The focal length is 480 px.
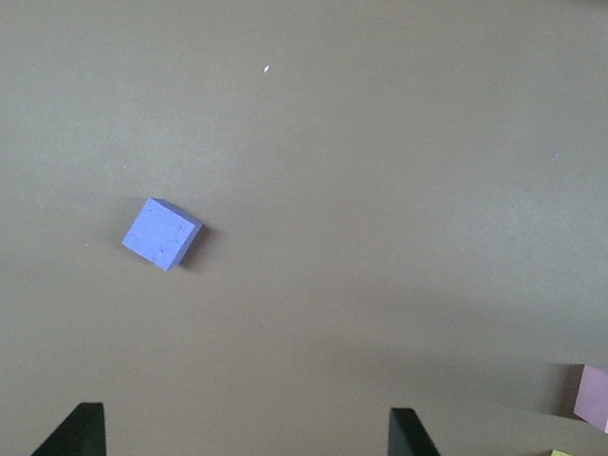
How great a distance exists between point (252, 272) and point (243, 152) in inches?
5.72

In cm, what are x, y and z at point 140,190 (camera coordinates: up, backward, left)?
(4.6, -58.1, 20.0)

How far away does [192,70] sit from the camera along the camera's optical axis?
1.903ft

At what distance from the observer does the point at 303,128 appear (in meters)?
0.59

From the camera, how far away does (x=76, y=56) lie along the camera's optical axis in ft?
1.88

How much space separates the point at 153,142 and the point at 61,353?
11.32 inches

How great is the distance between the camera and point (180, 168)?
58.2cm

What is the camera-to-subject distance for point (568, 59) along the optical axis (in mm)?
597

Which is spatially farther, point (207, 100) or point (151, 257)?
point (207, 100)

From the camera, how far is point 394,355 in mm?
596

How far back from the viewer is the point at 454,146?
0.59 metres

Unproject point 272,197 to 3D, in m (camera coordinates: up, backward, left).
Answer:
(0.037, -0.587, 0.039)

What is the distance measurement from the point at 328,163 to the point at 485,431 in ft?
1.27

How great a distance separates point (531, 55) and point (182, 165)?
0.44 meters

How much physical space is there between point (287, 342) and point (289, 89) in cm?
30.7

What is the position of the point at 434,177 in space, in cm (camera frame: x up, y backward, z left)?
(6.0, -59.4, -15.6)

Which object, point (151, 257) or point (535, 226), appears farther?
point (535, 226)

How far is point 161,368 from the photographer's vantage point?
0.59 m

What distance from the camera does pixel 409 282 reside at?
59.5cm

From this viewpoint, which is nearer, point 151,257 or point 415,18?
point 151,257

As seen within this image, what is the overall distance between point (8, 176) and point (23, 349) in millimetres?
217
